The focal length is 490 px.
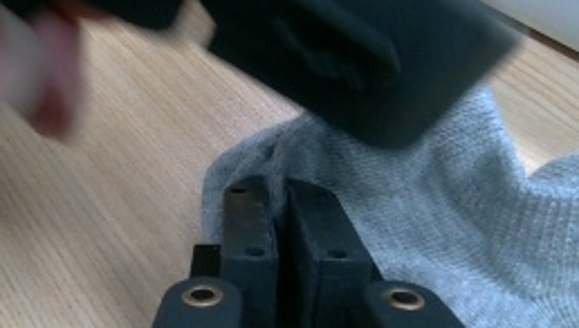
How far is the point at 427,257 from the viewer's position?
104 millimetres

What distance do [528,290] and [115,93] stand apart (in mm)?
124

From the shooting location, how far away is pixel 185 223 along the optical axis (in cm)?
12.5

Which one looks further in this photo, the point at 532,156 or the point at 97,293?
the point at 532,156

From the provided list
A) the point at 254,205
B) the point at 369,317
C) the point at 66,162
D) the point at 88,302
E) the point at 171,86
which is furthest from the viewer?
the point at 171,86

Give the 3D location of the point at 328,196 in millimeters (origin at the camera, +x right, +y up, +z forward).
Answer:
(7, -6, 93)

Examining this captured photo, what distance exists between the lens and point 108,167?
13.5cm

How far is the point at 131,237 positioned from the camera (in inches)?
4.80

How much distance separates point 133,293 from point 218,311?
58mm

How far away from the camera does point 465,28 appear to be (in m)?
0.07

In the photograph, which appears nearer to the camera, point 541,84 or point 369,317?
point 369,317

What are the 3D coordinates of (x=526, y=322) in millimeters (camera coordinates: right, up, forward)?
(46, -31, 98)

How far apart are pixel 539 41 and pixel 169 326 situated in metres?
0.16

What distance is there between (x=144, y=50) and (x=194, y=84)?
24 mm

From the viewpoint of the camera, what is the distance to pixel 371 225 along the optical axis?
0.337 ft

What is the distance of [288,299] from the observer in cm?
8.7

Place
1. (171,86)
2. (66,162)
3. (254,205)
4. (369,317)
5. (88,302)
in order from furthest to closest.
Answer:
(171,86) → (66,162) → (88,302) → (254,205) → (369,317)

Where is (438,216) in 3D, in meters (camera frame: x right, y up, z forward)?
(0.031, -0.011, 0.105)

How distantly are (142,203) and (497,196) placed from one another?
8.7 centimetres

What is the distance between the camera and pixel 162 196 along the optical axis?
0.13 metres

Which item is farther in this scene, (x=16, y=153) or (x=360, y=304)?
(x=16, y=153)

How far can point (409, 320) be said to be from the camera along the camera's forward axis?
0.07 meters
